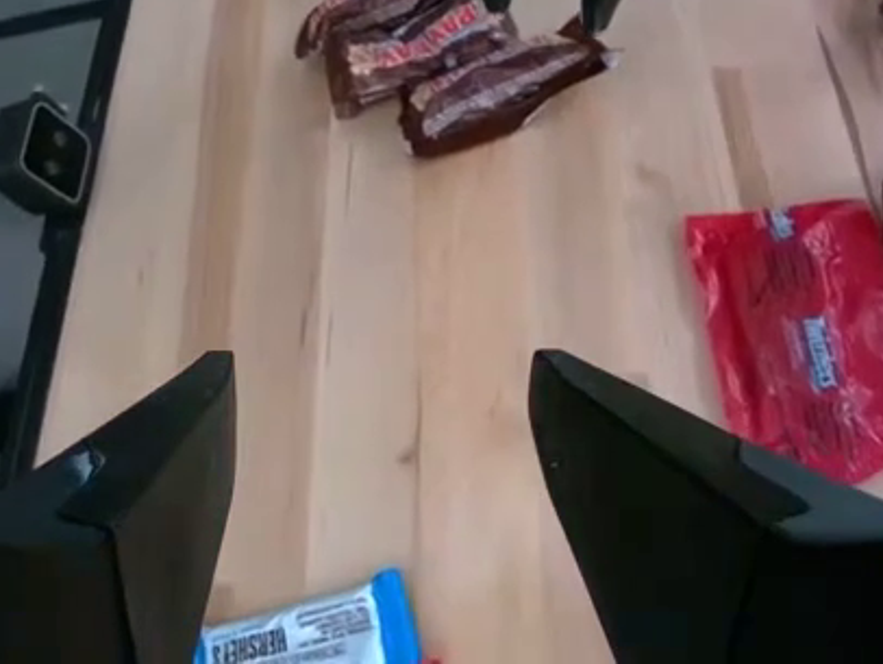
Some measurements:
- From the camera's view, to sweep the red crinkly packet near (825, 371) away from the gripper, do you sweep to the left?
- no
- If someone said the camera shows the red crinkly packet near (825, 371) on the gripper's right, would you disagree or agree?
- agree
